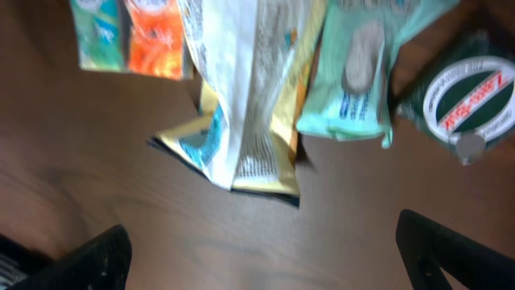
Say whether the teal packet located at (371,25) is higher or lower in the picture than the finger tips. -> higher
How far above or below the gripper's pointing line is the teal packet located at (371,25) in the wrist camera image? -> up by 7.1 centimeters
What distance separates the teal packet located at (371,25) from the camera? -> 15.9 centimeters
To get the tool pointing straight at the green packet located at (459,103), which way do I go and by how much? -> right by 13.3 centimeters and up by 2.5 centimeters
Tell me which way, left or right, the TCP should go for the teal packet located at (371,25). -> right
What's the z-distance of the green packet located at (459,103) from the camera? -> 17.0 centimeters
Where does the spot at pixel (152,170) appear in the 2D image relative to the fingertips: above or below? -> above
